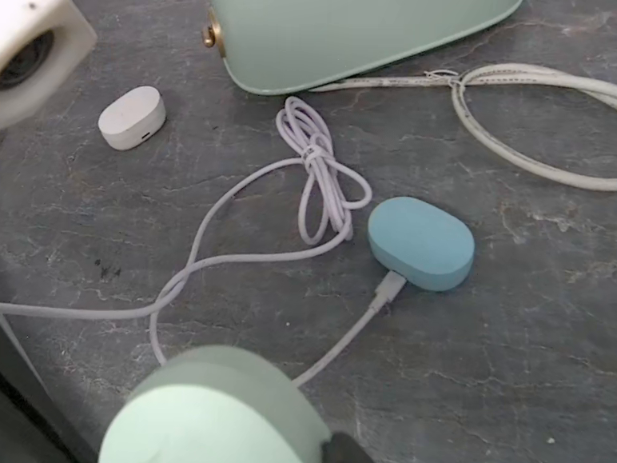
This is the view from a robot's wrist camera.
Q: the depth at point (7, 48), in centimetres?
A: That's 8.3 cm.
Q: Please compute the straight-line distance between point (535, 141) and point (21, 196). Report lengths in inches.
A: Somewhere around 13.9 in.
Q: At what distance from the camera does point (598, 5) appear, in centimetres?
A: Estimated at 45.8 cm.
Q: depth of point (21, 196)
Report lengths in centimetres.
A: Close to 34.8 cm.
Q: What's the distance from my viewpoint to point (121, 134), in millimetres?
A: About 392 mm.
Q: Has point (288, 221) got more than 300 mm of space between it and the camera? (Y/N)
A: Y
